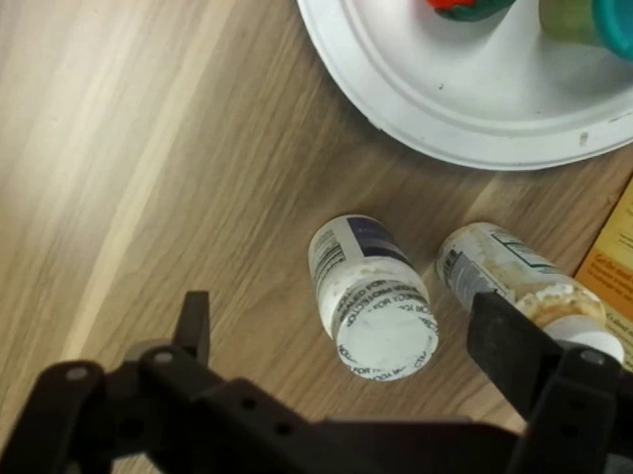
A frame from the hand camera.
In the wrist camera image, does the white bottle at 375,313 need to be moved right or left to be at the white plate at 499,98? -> right
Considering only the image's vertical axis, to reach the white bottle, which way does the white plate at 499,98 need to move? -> down
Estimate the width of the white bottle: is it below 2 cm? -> No
